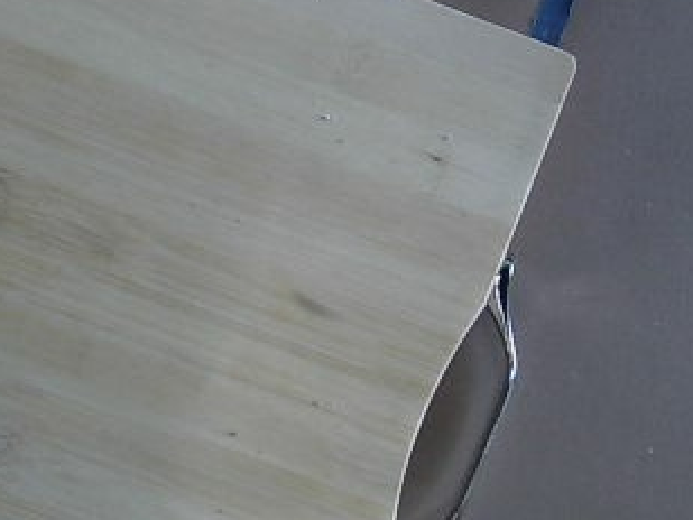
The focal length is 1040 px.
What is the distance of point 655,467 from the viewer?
338 mm

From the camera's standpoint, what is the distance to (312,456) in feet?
1.059

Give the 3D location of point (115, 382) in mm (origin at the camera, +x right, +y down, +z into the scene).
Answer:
(-71, 38, 318)

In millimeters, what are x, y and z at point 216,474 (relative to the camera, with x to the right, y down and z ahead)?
(-41, 67, 322)

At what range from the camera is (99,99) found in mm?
317

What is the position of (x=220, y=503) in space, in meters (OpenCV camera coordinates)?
(-0.039, 0.076, 0.322)

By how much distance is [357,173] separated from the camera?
31.9 centimetres

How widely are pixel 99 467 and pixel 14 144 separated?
103 mm

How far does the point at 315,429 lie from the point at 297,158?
0.277 ft

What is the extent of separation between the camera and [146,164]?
318mm

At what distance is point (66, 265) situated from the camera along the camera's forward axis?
316 mm

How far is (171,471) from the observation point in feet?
1.052

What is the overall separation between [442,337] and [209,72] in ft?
0.357

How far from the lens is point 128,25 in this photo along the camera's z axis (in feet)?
1.038

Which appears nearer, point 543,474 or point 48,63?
point 48,63

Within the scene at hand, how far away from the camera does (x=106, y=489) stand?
1.051ft

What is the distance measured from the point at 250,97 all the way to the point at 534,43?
89 mm

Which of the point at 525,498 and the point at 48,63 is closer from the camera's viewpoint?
the point at 48,63

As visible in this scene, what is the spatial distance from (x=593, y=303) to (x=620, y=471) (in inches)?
2.19

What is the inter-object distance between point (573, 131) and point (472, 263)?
0.054 metres
